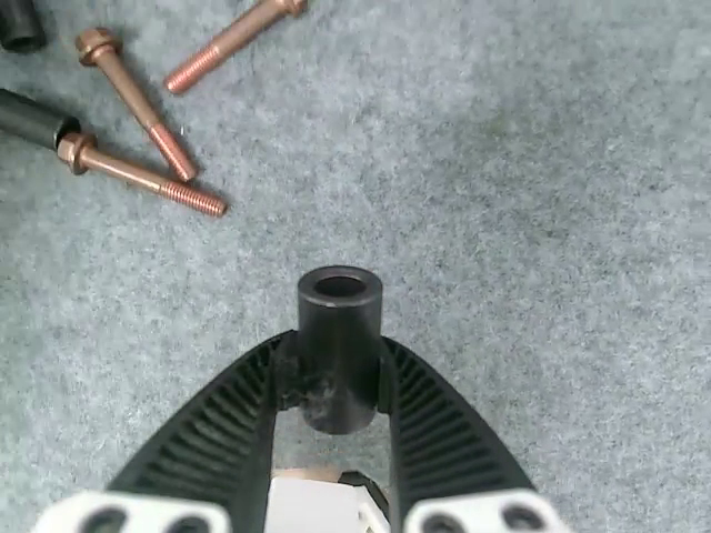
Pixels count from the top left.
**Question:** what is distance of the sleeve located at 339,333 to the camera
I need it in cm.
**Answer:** The sleeve located at 339,333 sits about 11.4 centimeters away.

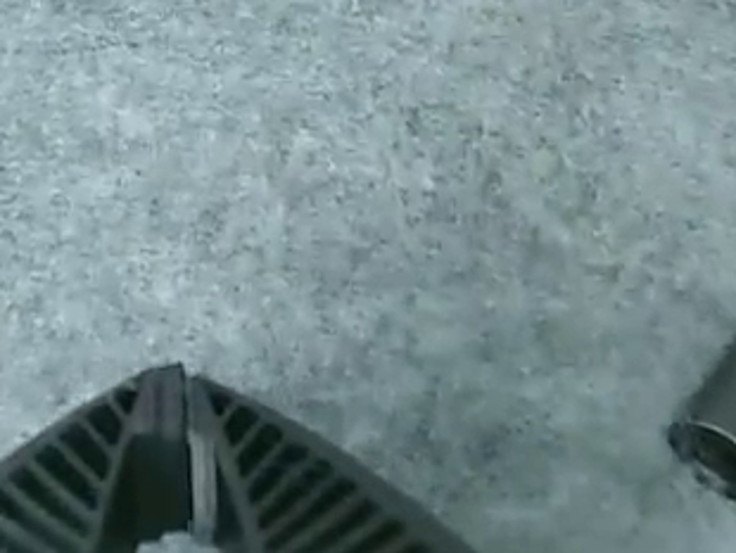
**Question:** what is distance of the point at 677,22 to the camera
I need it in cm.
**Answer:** The point at 677,22 sits about 24.0 centimeters away.

